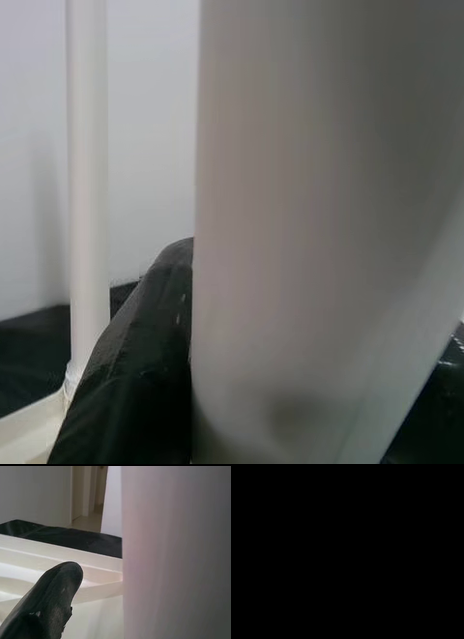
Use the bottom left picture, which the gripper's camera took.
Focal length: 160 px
Question: Estimate the true distance between the tube at <181, 552> and the spot at pixel <66, 577>. (Unit: cm) Round it. Return JSON.
Answer: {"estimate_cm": 5}

Question: What distance is there between the spot at pixel <162, 538> and the spot at pixel <184, 589>? (Unit: cm) Round it. Return JSON.
Answer: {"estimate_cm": 4}

Question: nearer the camera? the tube at <181, 552> or the spot at pixel <162, 538>
Return JSON.
Answer: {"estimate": "tube at <181, 552>"}

Question: How much distance separates the camera from the spot at pixel <67, 567>? (Unit: cm) Round it. Return JSON.
Answer: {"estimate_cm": 8}

Question: What's the camera's distance to the spot at pixel <66, 577>? (Unit: cm) Round it. Return JSON.
Answer: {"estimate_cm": 8}

